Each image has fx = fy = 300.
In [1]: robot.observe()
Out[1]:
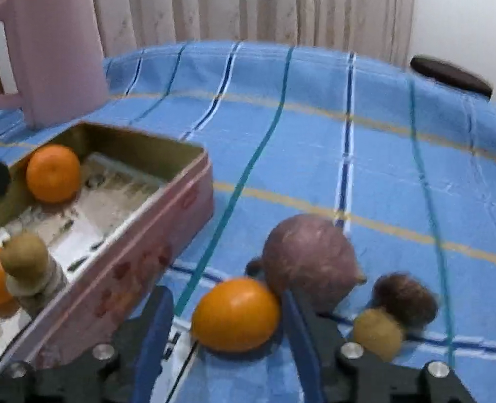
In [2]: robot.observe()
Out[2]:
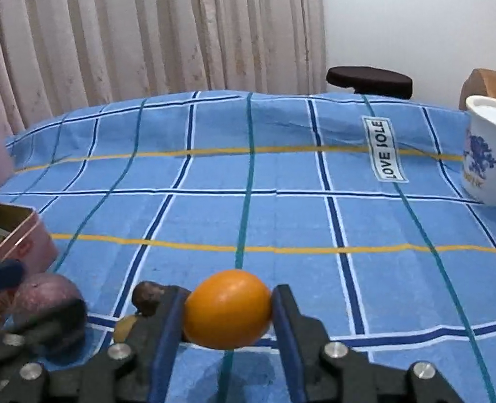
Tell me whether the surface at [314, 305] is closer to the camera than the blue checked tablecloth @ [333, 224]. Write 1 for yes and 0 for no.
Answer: 1
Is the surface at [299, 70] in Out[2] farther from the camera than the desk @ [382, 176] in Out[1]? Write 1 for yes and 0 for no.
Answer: 1
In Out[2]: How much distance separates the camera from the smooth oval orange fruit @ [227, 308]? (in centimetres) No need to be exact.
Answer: Approx. 11 cm
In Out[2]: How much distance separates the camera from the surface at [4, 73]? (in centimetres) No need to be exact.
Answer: Approx. 71 cm
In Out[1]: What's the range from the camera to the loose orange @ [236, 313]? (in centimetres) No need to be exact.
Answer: Approx. 12 cm
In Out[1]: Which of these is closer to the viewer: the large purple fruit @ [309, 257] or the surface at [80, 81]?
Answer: The large purple fruit @ [309, 257]
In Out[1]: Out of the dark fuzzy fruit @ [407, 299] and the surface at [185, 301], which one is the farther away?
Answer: The surface at [185, 301]
